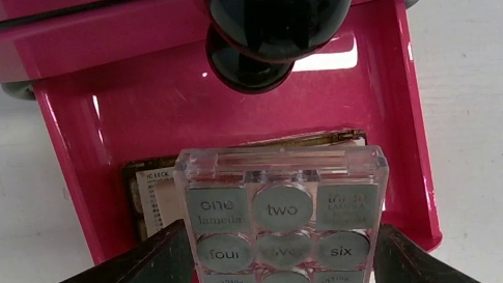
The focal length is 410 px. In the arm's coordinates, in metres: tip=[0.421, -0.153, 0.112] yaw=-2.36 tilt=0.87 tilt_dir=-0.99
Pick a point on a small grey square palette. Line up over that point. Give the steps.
Small grey square palette: at (282, 221)
Going straight down, the gripper lands at: (284, 232)
Error right in the image: about -0.004 m
Error up in the image: about 0.007 m
Image right, in the arm's axes = (cos(yaw), sin(yaw)) = (cos(-2.36), sin(-2.36)) = (-0.710, -0.704)
Image up, in the arm's axes = (-sin(yaw), cos(yaw)) = (0.704, -0.710)
Move = error right * image right + error up * image up = -0.004 * (-0.710, -0.704) + 0.007 * (0.704, -0.710) = (0.008, -0.002) m
Goal = tip + move = (0.421, -0.153) + (0.008, -0.002) = (0.429, -0.155) m
Distance to move = sqrt(0.008^2 + (-0.002)^2) = 0.008 m
Lined up before the move (within 0.02 m)? 0.008 < 0.02, so yes
